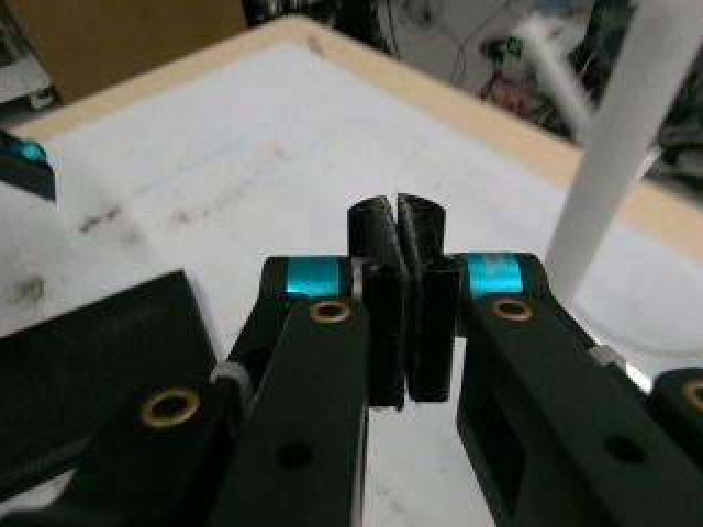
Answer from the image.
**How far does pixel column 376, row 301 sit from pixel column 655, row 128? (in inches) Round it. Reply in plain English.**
The real-world distance between pixel column 655, row 128 and pixel column 376, row 301 is approximately 5 inches.

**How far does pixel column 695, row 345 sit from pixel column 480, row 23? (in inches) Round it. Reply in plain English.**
The real-world distance between pixel column 480, row 23 and pixel column 695, row 345 is approximately 81 inches.

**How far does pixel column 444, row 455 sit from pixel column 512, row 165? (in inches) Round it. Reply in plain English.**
The real-world distance between pixel column 512, row 165 and pixel column 444, row 455 is approximately 9 inches.

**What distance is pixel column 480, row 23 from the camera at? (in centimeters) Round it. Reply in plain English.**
From the lens, pixel column 480, row 23 is about 200 centimeters away.

